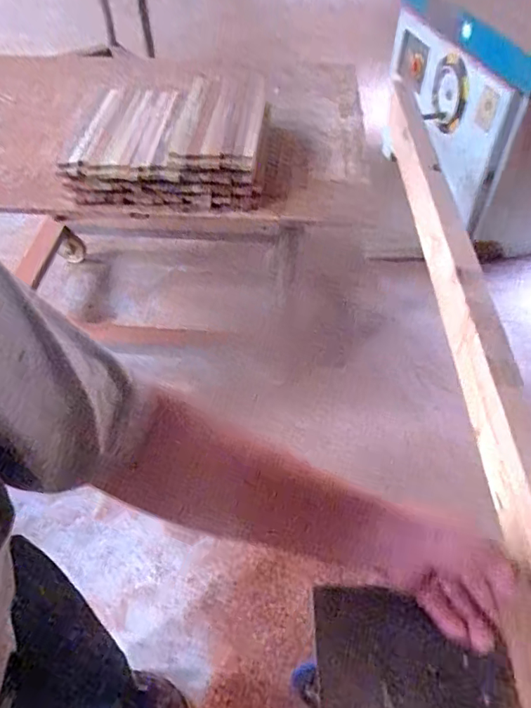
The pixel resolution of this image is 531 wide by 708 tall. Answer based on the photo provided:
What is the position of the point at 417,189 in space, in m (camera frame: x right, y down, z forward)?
(0.235, -0.253, 0.800)

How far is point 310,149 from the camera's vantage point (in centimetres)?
123.5

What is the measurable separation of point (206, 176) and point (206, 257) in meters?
0.791

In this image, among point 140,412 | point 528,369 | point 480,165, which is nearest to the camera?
point 140,412

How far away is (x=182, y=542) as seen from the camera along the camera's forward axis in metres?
1.313

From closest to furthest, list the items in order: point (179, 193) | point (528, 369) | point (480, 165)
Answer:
point (179, 193), point (528, 369), point (480, 165)

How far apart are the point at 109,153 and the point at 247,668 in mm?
1138

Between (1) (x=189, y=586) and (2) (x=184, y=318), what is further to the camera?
(2) (x=184, y=318)

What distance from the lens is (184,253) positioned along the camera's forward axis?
176.0 centimetres

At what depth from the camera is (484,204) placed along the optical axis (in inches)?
86.30

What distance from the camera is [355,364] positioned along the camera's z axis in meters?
1.773

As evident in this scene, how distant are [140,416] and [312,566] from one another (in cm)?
103.0

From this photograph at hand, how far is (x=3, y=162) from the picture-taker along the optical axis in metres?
1.118

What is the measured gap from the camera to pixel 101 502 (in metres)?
1.350

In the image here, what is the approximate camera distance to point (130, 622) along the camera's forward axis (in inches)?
47.85

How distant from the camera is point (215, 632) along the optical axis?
1206 mm

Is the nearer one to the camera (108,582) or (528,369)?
(108,582)

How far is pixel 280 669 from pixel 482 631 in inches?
34.92

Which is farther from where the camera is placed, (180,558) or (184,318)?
(184,318)

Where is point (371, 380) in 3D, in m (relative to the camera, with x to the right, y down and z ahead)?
(0.347, 0.086, 1.699)

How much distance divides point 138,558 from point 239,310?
853mm

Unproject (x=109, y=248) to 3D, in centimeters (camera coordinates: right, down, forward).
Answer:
(-53.9, -36.2, 178.6)

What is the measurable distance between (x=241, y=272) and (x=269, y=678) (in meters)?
1.156
